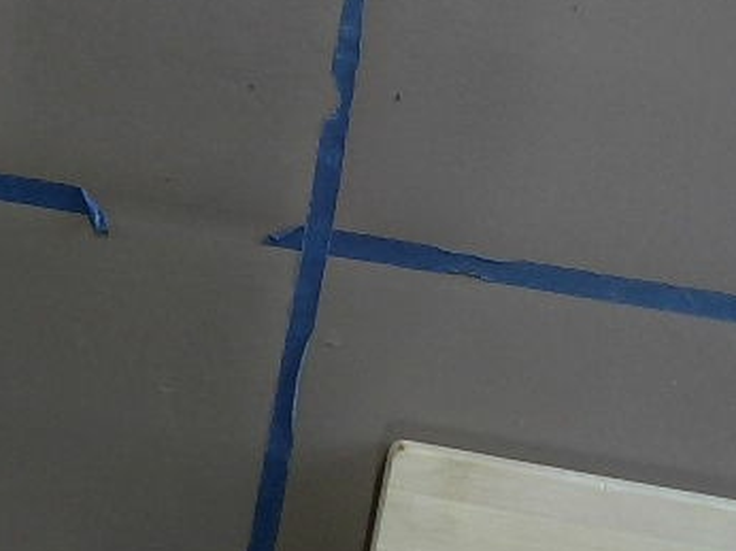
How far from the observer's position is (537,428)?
1.232 ft

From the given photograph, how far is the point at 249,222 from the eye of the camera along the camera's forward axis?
36.8cm

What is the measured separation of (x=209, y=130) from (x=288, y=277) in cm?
6.3

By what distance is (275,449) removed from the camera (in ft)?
1.220

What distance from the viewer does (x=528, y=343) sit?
0.374 m

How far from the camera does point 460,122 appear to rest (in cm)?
37.0

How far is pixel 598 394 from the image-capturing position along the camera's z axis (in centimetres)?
37.6

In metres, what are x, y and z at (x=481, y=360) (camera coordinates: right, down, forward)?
(0.042, 0.032, 0.374)

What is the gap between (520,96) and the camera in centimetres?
37.1

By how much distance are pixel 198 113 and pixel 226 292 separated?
0.224ft

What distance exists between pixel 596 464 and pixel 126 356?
181 mm

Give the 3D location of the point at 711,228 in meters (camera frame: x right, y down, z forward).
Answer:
(0.129, -0.018, 0.376)

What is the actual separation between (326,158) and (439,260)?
2.26 inches

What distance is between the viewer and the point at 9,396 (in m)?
0.367

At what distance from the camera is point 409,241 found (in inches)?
14.61

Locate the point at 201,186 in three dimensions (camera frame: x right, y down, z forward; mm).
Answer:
(-63, -34, 367)

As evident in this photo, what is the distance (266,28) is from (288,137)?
0.137 ft

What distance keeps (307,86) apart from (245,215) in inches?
2.14
